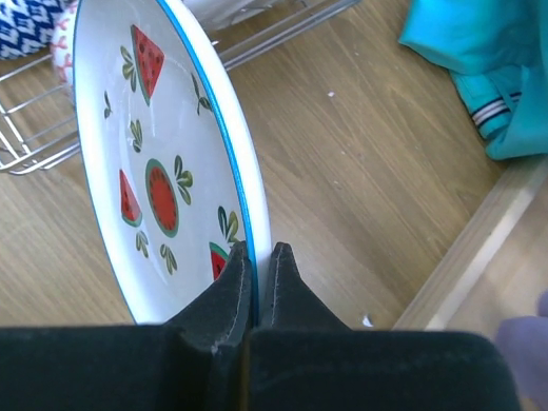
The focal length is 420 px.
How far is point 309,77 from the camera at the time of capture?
442 millimetres

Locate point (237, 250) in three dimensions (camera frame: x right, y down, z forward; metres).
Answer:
(-0.012, 0.014, 0.134)

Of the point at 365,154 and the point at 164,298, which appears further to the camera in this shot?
the point at 365,154

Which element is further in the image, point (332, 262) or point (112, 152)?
point (332, 262)

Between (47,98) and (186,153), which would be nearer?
(186,153)

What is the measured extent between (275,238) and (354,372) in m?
0.388

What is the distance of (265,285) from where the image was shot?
0.104 metres

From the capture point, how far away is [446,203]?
45.9cm

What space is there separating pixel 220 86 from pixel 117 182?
164 millimetres

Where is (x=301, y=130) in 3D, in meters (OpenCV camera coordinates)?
(0.030, -0.080, 0.435)

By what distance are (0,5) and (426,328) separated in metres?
0.453

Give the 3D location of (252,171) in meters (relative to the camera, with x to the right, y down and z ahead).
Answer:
(-0.006, -0.010, 0.123)

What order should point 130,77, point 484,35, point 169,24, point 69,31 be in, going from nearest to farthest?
1. point 169,24
2. point 130,77
3. point 69,31
4. point 484,35

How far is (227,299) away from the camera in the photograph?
9.4cm

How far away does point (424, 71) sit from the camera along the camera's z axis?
46.7cm

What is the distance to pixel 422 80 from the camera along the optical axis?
46.6 centimetres

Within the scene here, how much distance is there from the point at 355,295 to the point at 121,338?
0.416 metres

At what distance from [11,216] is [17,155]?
0.186 ft

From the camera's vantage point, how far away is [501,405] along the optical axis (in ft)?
0.101

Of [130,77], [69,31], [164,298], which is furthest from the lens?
[69,31]

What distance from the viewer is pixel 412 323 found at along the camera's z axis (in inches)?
16.23

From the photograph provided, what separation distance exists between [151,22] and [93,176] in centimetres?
13.4

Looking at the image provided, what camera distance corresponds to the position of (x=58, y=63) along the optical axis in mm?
330
